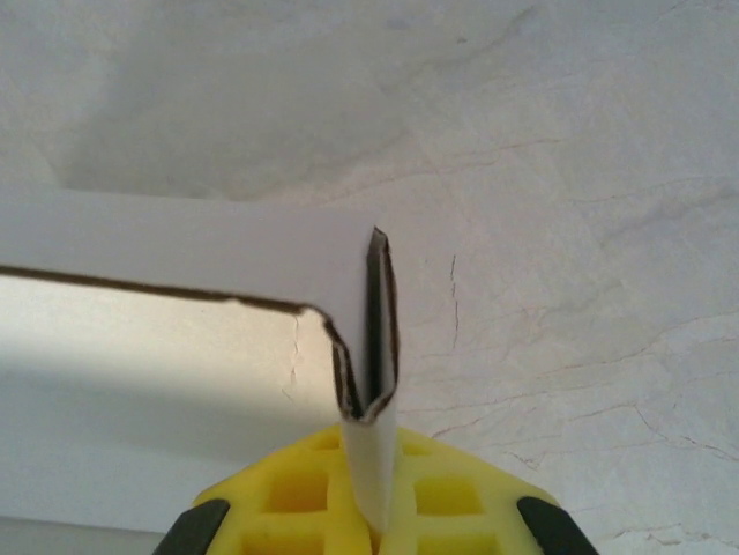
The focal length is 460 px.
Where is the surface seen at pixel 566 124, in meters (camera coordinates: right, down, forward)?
(0.106, -0.081, 0.237)

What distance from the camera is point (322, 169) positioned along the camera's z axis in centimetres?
21.7

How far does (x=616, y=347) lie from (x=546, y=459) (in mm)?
69

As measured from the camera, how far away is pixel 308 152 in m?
0.22

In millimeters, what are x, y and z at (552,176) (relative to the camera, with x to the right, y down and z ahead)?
(98, -54, 235)

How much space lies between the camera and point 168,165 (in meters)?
0.21

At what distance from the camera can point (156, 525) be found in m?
0.21

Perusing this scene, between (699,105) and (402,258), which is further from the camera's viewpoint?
(699,105)

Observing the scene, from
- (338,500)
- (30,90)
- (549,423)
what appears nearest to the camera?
(338,500)

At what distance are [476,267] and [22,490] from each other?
22.9 centimetres

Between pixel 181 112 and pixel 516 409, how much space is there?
21.7cm

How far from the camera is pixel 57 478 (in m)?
0.20

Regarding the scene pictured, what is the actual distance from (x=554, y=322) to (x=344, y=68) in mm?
165

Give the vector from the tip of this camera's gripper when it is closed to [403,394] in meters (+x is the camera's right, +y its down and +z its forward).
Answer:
(0.018, 0.021, 0.129)

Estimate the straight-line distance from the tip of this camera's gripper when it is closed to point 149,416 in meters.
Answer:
0.15

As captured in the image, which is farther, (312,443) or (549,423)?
(549,423)

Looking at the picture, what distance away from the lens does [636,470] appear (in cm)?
23.9

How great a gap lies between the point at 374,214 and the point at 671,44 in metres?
0.19

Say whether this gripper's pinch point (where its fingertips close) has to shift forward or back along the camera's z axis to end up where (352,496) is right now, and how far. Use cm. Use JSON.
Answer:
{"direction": "back", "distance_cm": 2.8}

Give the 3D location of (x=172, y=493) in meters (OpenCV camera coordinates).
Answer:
(-0.089, 0.100, 0.210)

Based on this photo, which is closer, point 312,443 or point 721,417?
point 312,443

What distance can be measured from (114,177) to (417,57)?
6.11 inches

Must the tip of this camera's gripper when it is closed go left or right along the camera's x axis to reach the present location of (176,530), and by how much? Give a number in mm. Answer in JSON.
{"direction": "left", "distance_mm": 26}

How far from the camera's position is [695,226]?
0.25 meters

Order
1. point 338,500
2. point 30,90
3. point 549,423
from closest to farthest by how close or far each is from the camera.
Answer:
point 338,500 < point 30,90 < point 549,423

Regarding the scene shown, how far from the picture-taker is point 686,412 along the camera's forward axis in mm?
244

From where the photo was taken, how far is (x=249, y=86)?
8.39 inches
